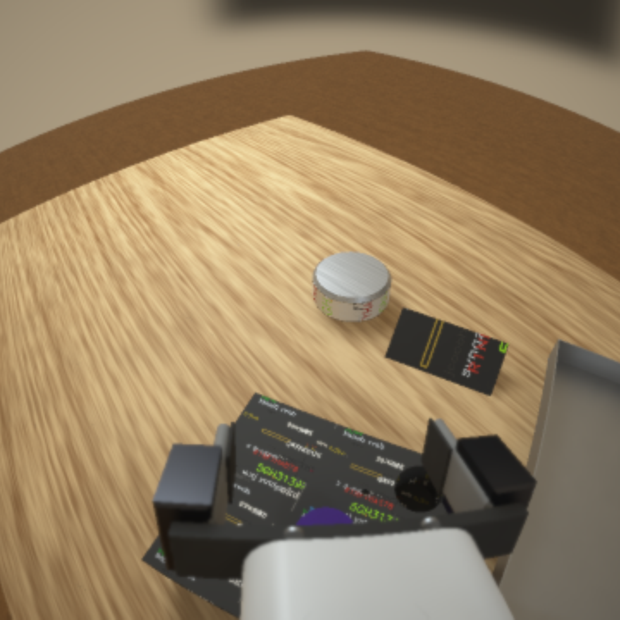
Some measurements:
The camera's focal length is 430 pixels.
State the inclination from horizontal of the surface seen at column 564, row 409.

0°

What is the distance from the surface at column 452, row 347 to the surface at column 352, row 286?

0.118 m

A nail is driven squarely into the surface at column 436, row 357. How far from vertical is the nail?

38°

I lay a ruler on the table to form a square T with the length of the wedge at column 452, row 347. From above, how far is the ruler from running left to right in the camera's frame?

61°

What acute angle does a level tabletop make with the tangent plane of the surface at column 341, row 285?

0°

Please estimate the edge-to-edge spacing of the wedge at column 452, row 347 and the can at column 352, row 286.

0.026 m

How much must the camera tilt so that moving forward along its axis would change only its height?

46°

